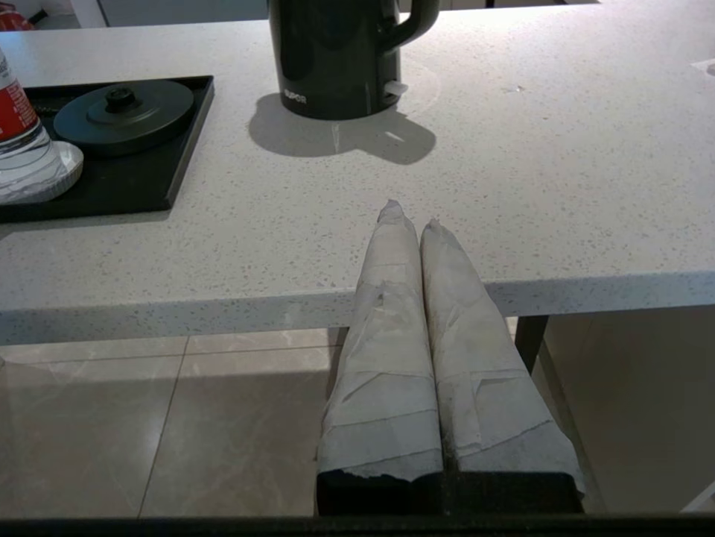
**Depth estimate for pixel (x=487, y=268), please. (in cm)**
31.6

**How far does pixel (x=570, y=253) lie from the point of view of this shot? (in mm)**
321

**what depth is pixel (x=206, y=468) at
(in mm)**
1038

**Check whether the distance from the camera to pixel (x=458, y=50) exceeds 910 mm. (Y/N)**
N

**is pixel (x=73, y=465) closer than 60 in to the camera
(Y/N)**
Y

